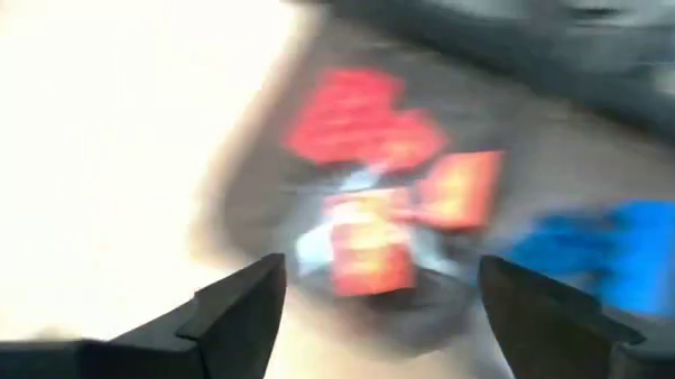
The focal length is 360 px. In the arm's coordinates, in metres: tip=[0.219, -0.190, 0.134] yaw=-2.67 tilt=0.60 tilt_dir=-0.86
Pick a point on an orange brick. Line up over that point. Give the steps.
Orange brick: pixel (371, 252)
Where the gripper would land: (402, 276)
Error right in the image ≈ -0.019 m
Error up in the image ≈ 0.015 m
Image right, in the arm's axes = (cos(yaw), sin(yaw)) = (cos(-2.67), sin(-2.67)) = (-0.891, -0.454)
Image up, in the arm's axes = (-sin(yaw), cos(yaw)) = (0.454, -0.891)
Move = error right × image right + error up × image up = -0.019 × (-0.891, -0.454) + 0.015 × (0.454, -0.891) = (0.024, -0.005) m
Goal = tip + move = (0.219, -0.190) + (0.024, -0.005) = (0.243, -0.195) m
Length of the move = √(0.024² + (-0.005)²) = 0.025 m
Lined up before the move (within 0.02 m)? 0.025 ≥ 0.02, so no
